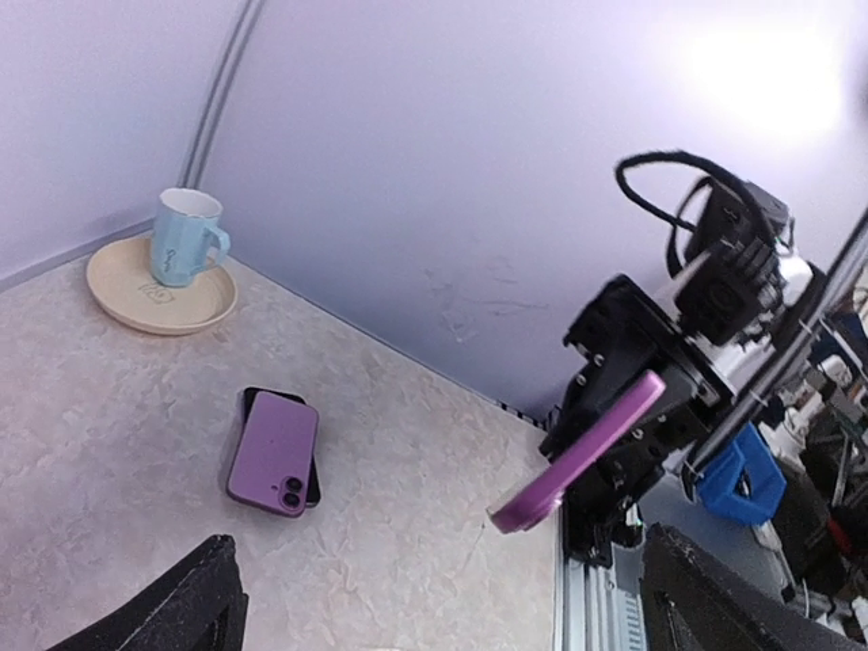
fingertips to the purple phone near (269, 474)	34.4 centimeters.
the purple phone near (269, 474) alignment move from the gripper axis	14.7 centimeters left and 20.4 centimeters down.
